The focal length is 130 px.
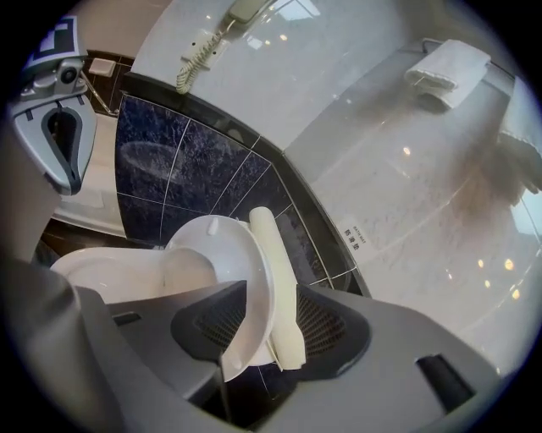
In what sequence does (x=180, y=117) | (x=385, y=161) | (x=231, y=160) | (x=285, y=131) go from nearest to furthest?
(x=385, y=161) → (x=180, y=117) → (x=285, y=131) → (x=231, y=160)

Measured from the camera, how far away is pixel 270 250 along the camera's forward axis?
0.321 meters

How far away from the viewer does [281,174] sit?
44.4 cm

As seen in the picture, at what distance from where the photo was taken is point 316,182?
0.336 meters

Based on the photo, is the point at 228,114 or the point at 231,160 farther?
the point at 231,160

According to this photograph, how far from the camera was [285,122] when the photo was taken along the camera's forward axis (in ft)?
1.217

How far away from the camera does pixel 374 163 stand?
0.741ft

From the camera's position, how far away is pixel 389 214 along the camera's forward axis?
19.6 centimetres

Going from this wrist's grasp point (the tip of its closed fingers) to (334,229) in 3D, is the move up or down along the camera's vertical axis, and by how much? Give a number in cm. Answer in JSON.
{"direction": "up", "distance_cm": 3.5}

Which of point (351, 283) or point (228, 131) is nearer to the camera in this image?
point (351, 283)

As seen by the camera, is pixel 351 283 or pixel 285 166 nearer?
pixel 351 283

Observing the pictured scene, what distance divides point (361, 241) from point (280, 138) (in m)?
0.421

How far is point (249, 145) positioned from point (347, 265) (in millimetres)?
466

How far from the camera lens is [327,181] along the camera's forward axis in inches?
12.21

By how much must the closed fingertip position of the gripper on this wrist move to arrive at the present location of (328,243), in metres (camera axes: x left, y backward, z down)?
(-0.138, -0.173, -0.003)

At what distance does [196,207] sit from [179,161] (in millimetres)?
249

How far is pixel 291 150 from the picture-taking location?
0.431m

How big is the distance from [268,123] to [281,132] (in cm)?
5.7

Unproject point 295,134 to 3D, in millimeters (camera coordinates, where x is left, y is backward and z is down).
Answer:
(-91, -418, -323)

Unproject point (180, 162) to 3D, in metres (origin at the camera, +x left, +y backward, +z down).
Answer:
(0.323, -0.377, -0.210)

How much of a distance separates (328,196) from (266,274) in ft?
0.817

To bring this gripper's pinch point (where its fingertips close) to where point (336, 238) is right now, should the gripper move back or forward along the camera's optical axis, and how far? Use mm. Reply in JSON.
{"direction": "forward", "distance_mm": 160}

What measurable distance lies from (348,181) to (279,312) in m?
0.330

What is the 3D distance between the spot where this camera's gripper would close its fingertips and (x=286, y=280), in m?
0.199

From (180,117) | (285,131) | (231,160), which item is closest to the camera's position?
(180,117)

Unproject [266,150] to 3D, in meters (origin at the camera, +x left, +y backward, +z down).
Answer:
(0.020, -0.445, -0.267)

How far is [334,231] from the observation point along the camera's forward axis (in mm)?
273
